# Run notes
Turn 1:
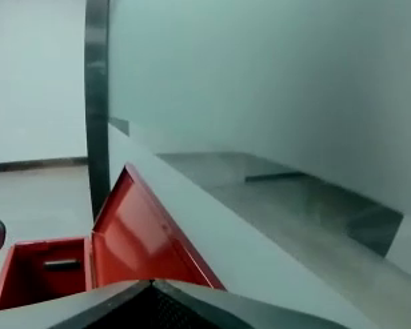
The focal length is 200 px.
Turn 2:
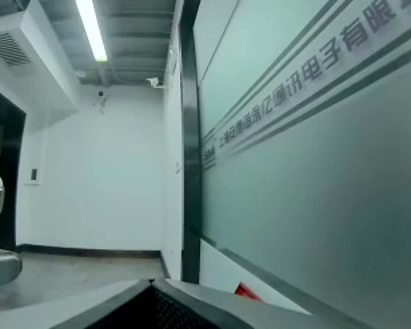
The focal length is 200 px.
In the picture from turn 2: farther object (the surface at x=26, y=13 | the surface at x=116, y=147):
surface at x=116, y=147
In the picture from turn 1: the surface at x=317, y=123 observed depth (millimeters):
122
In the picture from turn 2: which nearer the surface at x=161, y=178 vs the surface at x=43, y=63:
surface at x=43, y=63
